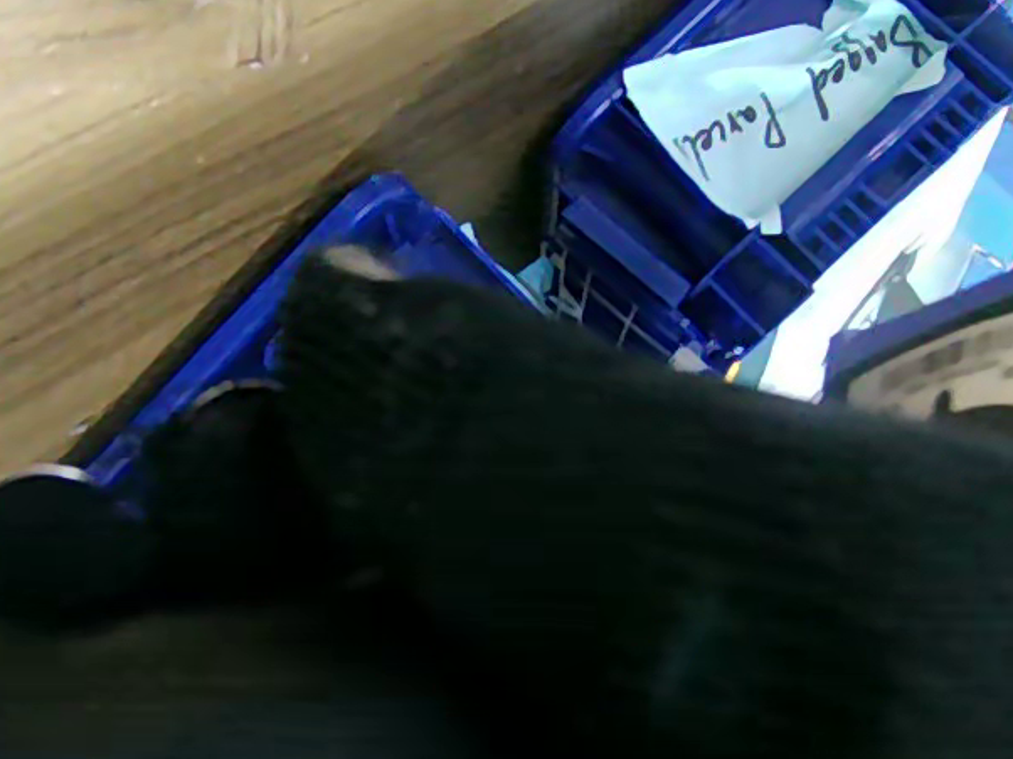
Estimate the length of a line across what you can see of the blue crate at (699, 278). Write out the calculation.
Real size ≈ 12.7 cm
Edge pixels: (671, 19), (867, 227)
Apparent size = √((867 - 671)² + (227 - 19)²) = 286 px
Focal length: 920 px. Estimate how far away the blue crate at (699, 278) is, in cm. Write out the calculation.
Distance = focal length · real size / apparent size = 920 · 12.7 / 286 = 40.9 cm
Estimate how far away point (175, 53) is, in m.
0.21
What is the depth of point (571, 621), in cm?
7.1
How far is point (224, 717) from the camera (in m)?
0.07
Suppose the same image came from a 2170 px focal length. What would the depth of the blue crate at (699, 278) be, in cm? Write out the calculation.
Distance = focal length · real size / apparent size = 2170 · 12.7 / 286 = 96.4 cm
